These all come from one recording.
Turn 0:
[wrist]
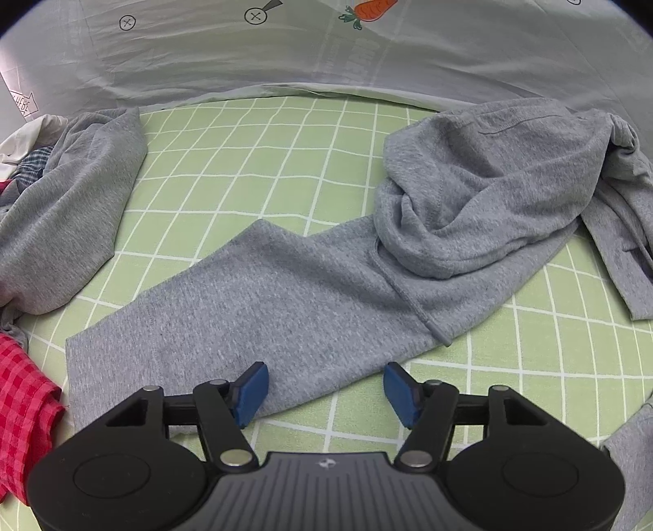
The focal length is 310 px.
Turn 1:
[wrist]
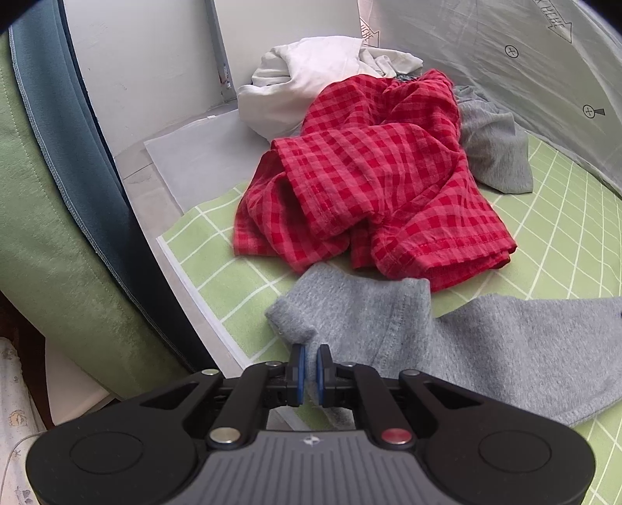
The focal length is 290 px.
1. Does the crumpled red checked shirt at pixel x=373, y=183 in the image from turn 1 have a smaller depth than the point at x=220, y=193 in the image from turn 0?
yes
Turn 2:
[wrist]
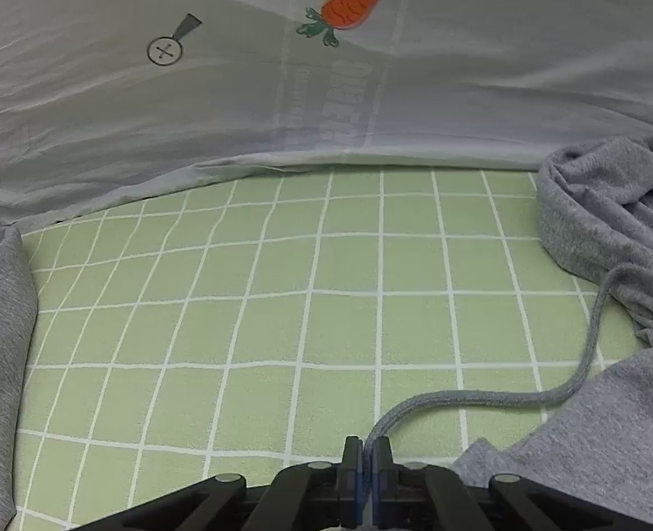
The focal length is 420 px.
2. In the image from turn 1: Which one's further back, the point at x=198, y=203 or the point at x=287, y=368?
the point at x=198, y=203
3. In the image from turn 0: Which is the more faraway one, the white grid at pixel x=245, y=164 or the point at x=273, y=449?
the white grid at pixel x=245, y=164
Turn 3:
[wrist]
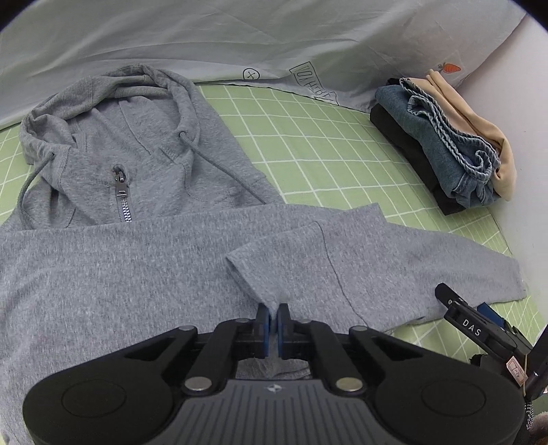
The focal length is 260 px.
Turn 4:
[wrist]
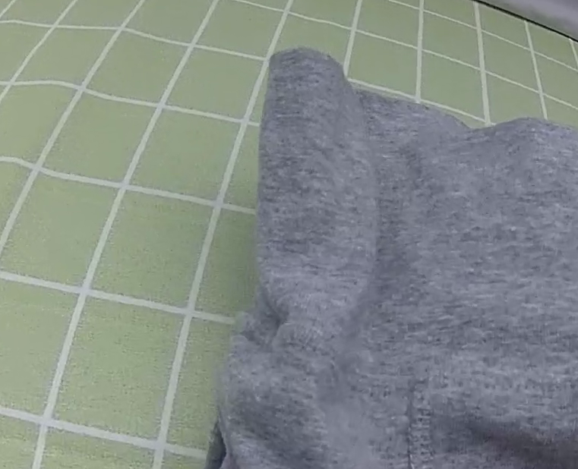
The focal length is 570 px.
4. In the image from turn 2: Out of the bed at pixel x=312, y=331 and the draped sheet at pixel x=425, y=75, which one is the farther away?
the draped sheet
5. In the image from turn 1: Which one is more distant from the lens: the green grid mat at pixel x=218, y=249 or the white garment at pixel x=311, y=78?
the white garment
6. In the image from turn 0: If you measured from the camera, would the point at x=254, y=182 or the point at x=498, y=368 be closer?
the point at x=498, y=368
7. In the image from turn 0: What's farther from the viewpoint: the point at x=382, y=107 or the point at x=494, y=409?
the point at x=382, y=107
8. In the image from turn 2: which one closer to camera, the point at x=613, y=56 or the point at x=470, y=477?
the point at x=470, y=477
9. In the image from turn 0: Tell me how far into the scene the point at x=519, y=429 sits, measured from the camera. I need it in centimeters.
6.1 cm
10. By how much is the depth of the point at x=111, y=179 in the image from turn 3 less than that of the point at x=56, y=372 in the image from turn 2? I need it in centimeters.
4.4 cm
